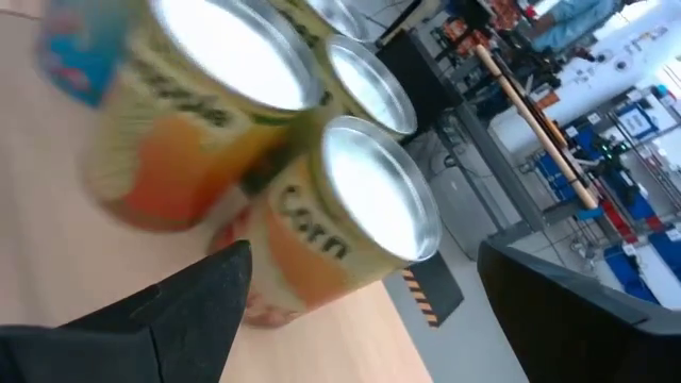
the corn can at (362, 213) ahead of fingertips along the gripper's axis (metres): 0.021
